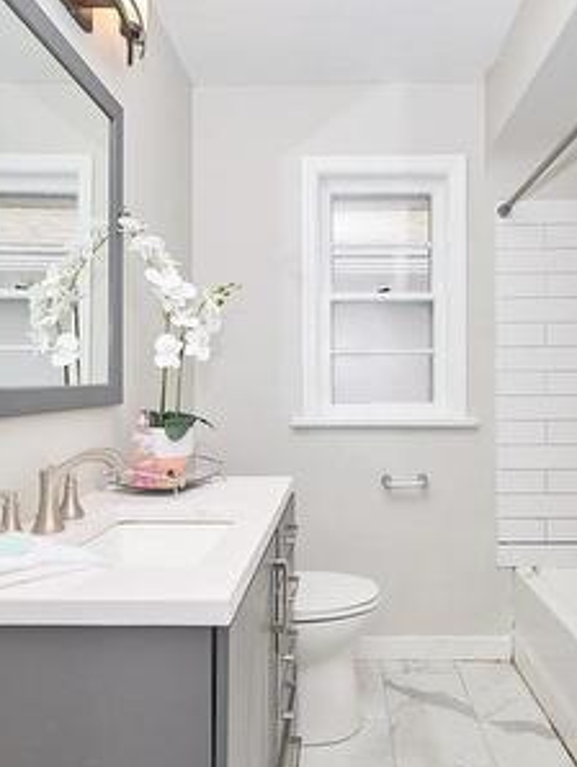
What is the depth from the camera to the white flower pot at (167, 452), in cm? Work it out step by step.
Edge pixels: (134, 451), (194, 451)
Physical size across the view ≈ 16.1 cm
Size in the image = 194 - 134 = 60 px
Focal length ≈ 680 px
Distance = focal length × physical size / size in the image = 680 × 16.1 / 60 = 182.5 cm
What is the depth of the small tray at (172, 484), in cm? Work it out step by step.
Edge pixels: (111, 486), (221, 465)
Physical size across the view ≈ 29.1 cm
Size in the image = √((221 - 111)² + (486 - 465)²) = 112 px
Distance = focal length × physical size / size in the image = 680 × 29.1 / 112 = 176.7 cm
